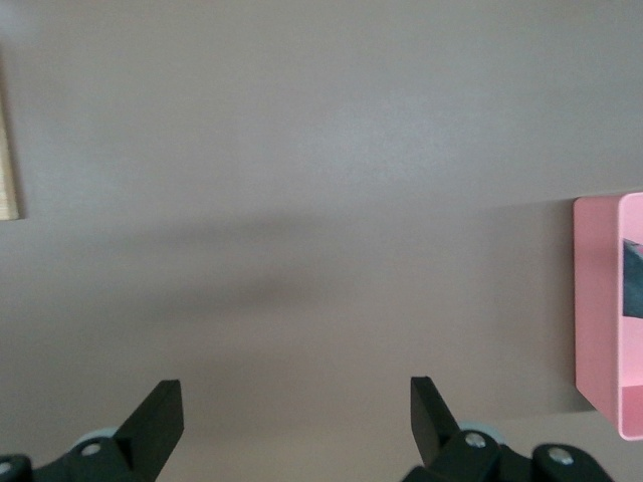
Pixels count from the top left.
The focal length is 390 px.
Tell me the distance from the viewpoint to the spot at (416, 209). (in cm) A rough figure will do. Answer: 56 cm.
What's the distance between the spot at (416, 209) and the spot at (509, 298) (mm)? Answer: 196 mm.
